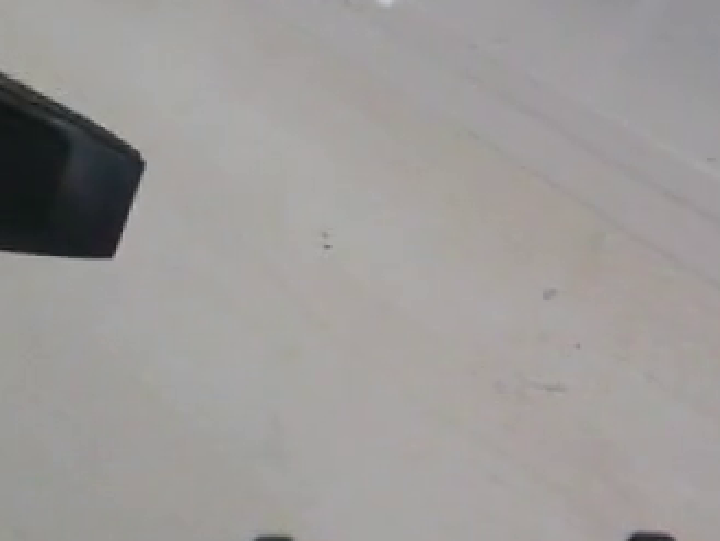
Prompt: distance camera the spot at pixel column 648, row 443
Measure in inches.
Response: around 10.6 in

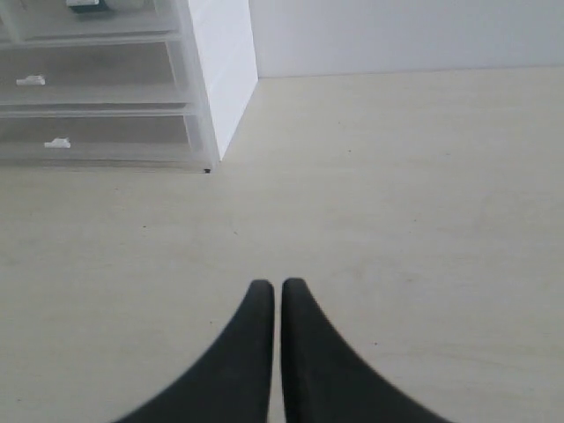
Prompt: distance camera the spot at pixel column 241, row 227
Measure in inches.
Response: around 16.0 in

